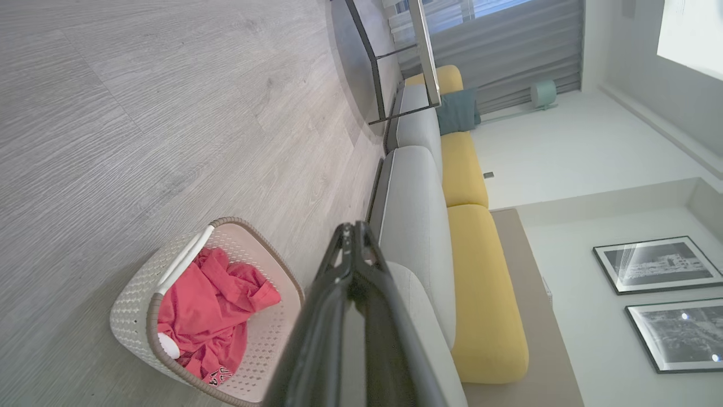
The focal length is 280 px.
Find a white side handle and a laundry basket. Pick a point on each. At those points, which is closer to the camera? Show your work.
White side handle: at (179, 264), depth ≈ 34.6 cm
Laundry basket: at (229, 235), depth ≈ 48.8 cm
Depths: 34.6 < 48.8
Closer: white side handle
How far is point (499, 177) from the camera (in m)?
2.86
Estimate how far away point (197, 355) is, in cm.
43.8
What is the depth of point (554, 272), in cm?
217.5
